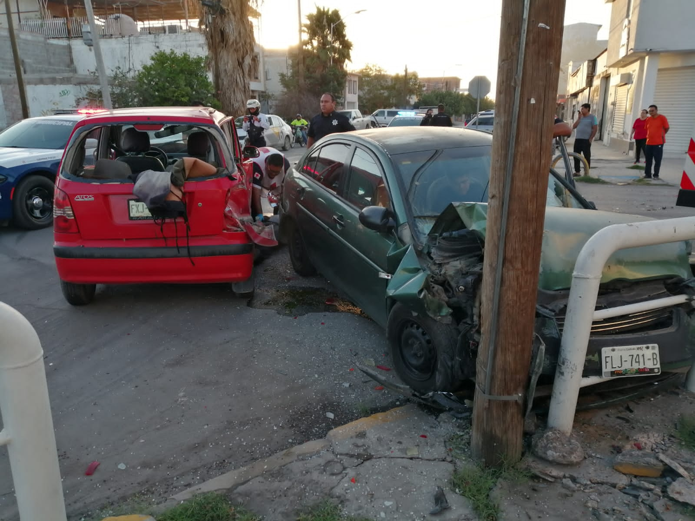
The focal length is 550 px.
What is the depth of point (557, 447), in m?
2.72
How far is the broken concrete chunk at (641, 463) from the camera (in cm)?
265.2
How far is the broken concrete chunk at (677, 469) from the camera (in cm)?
259.4
